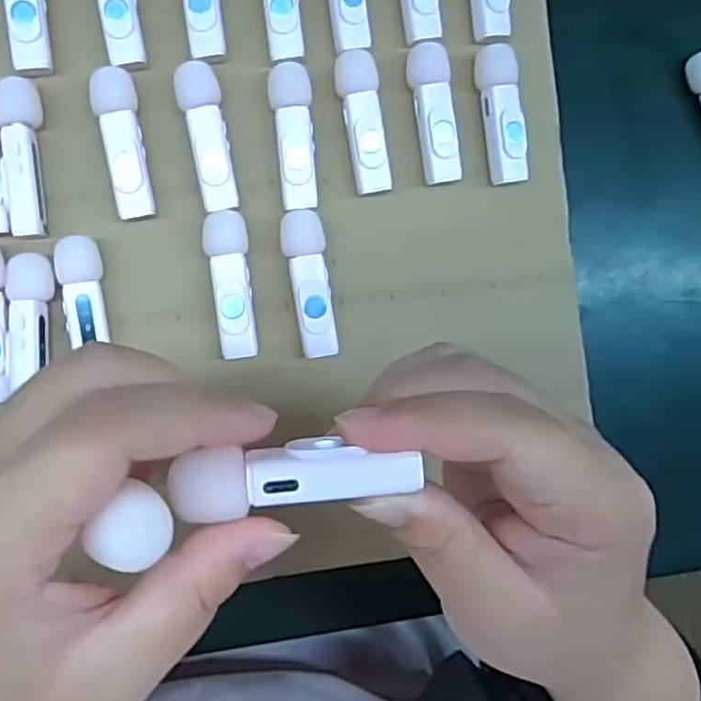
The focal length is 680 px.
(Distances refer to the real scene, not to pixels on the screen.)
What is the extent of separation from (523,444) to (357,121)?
18.0 centimetres

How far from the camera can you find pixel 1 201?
260mm

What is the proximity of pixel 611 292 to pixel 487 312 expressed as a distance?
0.089m

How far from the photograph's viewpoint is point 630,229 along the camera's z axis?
1.246 ft

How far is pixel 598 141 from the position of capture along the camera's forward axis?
1.238 ft

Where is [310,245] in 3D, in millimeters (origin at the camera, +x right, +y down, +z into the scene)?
(-19, -48, 298)

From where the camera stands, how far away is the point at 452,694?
0.282m

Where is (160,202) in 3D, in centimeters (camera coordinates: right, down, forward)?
(-8.6, -6.8, 29.3)

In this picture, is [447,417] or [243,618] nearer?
[447,417]

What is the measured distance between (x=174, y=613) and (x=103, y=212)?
0.617 feet

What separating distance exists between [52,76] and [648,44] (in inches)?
12.33

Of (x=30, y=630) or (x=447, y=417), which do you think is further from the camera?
(x=447, y=417)

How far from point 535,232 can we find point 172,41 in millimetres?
195

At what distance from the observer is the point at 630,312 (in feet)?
1.267

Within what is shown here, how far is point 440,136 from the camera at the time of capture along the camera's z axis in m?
0.311

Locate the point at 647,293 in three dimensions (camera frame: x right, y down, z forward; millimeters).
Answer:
(158, -34, 389)

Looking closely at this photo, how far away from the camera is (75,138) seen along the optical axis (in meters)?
0.281

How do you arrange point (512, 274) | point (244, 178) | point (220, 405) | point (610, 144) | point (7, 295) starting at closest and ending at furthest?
point (220, 405) < point (7, 295) < point (244, 178) < point (512, 274) < point (610, 144)

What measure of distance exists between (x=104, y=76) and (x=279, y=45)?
0.079 metres

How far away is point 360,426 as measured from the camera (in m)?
0.179

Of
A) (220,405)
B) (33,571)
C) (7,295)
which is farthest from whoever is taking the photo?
(7,295)

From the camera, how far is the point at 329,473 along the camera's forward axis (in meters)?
0.177
